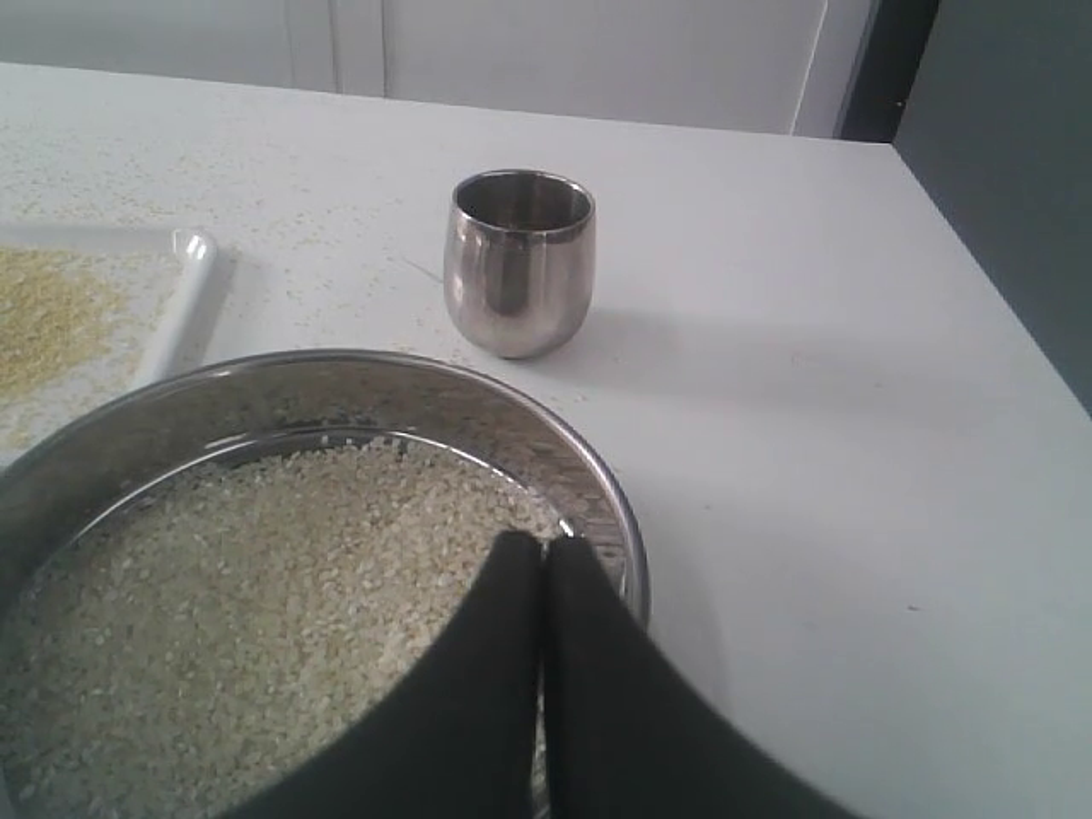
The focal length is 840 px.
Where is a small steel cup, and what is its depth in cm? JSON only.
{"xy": [490, 280], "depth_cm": 38.9}
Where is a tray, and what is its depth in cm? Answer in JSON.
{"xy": [154, 272], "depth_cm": 46.5}
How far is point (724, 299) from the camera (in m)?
0.49
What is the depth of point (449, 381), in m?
0.34
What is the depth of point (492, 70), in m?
1.03
